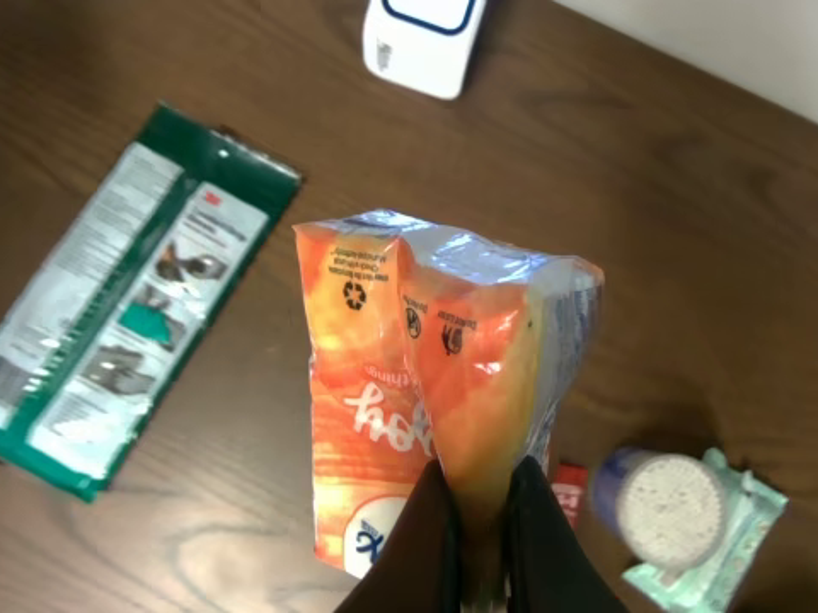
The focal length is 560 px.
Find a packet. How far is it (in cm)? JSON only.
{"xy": [60, 385], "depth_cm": 42.3}
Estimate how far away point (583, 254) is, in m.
0.49
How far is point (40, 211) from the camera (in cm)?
45.3
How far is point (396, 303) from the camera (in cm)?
9.8
